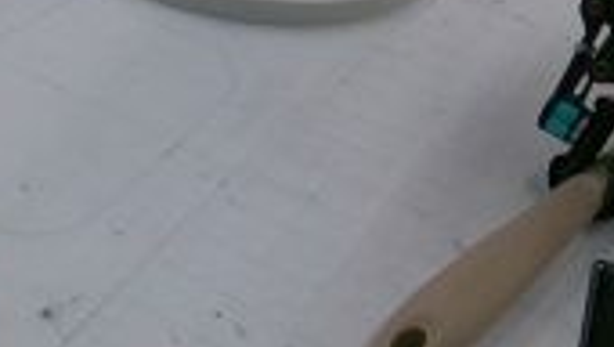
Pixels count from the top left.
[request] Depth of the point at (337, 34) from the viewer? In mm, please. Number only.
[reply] 386
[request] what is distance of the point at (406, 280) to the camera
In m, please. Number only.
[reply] 0.269
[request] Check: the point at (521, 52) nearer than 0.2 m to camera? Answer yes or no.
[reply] No
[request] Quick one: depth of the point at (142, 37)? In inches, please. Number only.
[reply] 13.9
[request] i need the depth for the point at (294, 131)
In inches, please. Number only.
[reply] 12.7
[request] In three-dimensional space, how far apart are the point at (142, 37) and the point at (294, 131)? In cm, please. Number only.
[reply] 8.8
